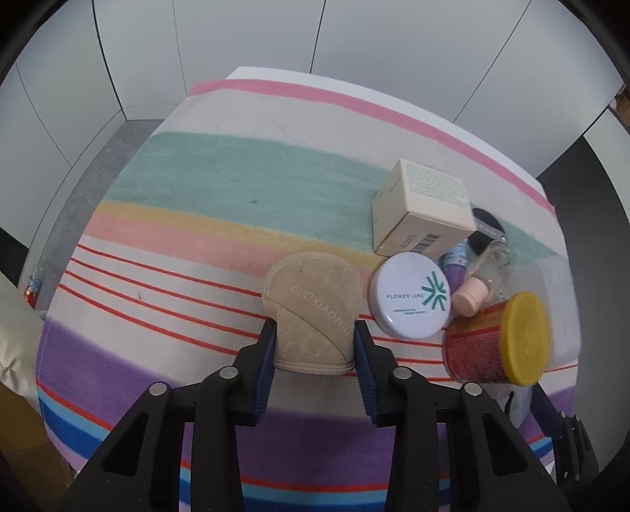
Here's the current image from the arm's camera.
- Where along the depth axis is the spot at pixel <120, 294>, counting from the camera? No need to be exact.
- approx. 12 cm
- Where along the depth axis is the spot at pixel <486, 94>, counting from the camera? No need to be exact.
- approx. 41 cm
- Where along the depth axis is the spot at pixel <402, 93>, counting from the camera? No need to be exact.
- approx. 53 cm
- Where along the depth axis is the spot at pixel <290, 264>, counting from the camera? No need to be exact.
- approx. 13 cm
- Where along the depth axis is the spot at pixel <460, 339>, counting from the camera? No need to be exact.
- approx. 12 cm
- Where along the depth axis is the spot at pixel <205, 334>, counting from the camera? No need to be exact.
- approx. 12 cm
